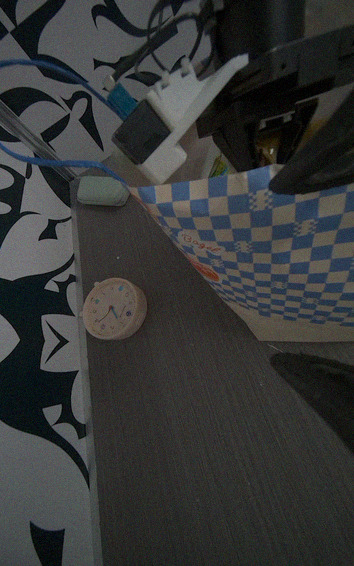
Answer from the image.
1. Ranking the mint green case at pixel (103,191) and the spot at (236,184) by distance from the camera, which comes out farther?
That's the mint green case at pixel (103,191).
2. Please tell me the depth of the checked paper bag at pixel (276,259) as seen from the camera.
The depth is 15.9 centimeters.
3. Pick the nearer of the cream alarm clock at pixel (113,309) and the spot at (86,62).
It's the cream alarm clock at pixel (113,309).
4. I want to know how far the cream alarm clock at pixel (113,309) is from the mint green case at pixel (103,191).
~32.6 centimeters
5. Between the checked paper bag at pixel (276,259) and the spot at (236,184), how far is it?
approx 7.2 centimeters
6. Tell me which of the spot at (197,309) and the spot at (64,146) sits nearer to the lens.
the spot at (197,309)
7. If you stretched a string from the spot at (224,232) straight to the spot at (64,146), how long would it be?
Just about 73.2 centimeters.
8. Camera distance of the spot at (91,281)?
Roughly 48.7 centimeters.
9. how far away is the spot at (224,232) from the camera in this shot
15.0 centimeters from the camera.
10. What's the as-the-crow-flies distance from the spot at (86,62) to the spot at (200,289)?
About 63.6 centimeters.
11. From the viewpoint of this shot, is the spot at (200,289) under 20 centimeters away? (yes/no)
no
